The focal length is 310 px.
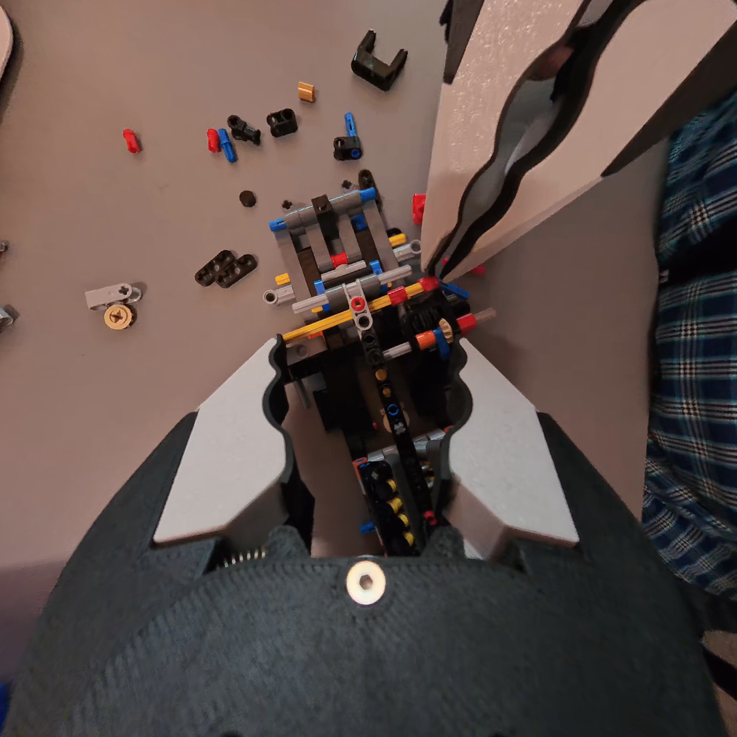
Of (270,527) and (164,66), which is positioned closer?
(270,527)

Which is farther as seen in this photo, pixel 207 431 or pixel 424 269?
pixel 424 269

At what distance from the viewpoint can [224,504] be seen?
0.213 feet

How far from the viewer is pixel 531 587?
49 mm

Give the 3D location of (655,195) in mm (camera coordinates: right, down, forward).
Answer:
(175, -106, 189)

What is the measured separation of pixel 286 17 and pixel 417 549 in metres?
0.291

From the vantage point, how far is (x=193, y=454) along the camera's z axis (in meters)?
0.076

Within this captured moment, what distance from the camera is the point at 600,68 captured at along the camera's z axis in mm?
90

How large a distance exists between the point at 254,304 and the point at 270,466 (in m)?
0.115

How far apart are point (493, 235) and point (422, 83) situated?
132mm

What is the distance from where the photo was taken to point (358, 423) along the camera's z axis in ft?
0.504

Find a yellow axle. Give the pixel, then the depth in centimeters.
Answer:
(319,327), 14.3 centimeters

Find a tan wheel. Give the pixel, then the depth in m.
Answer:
(118,318), 0.158 m

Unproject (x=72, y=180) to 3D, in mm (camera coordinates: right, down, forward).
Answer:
(-155, -98, 162)

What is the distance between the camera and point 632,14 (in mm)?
82

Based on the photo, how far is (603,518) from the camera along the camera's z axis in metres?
0.062

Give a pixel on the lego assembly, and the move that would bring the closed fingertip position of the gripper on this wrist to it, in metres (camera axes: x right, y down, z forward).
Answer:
(347,255), offset (-0.011, -0.043, 0.008)

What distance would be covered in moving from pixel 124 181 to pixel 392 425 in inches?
7.44

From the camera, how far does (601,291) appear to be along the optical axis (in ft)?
0.598

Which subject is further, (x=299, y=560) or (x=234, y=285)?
(x=234, y=285)
